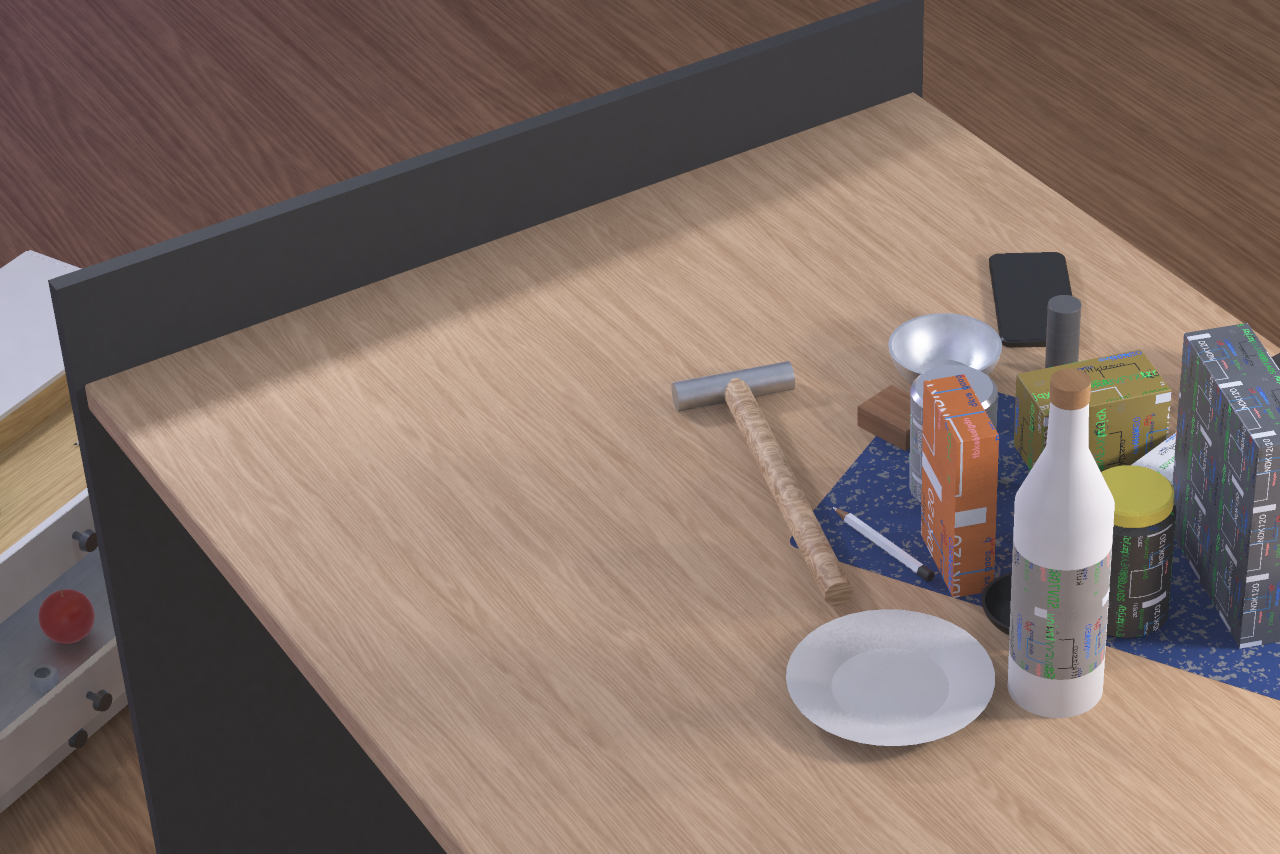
Operator: What depth does the camera see the phone at 1026,294 at in meters? A rough figure will do.
Robot: The phone at 1026,294 lies at roughly 2.9 m from the camera.
Operator: the depth at the pencil at 886,545 in meters? A rough figure will do.
Robot: The image puts the pencil at 886,545 at a depth of 2.6 m.
Operator: is the plate at 890,677 closer than 3.2 m to the camera
Robot: Yes.
Operator: Find the depth of the box at 959,484. Measure in meters. A rough figure will do.
Robot: The box at 959,484 lies at roughly 2.4 m from the camera.
Operator: With pixel 1105,538 as zero, what's the depth of pixel 715,145 in meters? A rough figure will do.
Robot: Subtracting the depth of pixel 1105,538 from that of pixel 715,145 gives 0.8 m.
Operator: What depth does the camera see pixel 734,654 at in meters? A rough figure will do.
Robot: As far as I can tell, pixel 734,654 is 2.5 m from the camera.
Operator: Report the depth value at pixel 1158,366. Measure in meters. A rough figure will do.
Robot: The camera sees pixel 1158,366 at a depth of 2.8 m.
